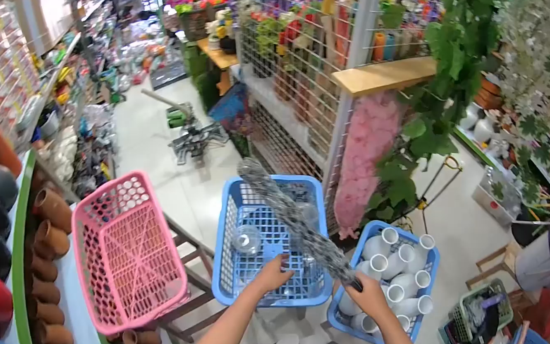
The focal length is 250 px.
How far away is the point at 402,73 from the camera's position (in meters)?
0.547

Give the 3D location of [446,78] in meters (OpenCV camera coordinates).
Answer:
(0.423, -0.245, 0.499)

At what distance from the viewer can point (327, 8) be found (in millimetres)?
570

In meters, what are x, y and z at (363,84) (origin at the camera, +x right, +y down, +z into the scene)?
(0.191, -0.196, 0.511)

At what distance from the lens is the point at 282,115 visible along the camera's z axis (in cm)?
115.3

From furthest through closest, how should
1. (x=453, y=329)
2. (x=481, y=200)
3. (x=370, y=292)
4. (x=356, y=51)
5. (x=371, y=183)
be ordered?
(x=481, y=200)
(x=453, y=329)
(x=371, y=183)
(x=356, y=51)
(x=370, y=292)

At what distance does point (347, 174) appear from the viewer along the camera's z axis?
0.782 metres

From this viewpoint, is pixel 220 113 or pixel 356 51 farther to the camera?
pixel 220 113

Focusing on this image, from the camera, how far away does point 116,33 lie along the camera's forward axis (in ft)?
10.818

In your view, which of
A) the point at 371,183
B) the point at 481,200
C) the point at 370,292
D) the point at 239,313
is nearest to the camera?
the point at 239,313

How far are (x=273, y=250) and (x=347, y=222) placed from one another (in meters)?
0.331

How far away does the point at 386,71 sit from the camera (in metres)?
0.543

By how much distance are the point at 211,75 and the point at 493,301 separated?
8.564 ft

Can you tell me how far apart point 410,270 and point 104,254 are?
107.4cm

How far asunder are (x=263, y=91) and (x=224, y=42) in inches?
29.77

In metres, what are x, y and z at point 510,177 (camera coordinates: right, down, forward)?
(2.005, 0.003, 1.464)

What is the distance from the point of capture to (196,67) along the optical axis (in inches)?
92.79

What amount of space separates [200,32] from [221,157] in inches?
41.03

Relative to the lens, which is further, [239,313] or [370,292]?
[370,292]

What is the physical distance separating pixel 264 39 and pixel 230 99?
0.497m

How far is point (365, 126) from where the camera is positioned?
658 millimetres

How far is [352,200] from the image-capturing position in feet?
2.760

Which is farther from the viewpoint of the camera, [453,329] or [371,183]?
[453,329]
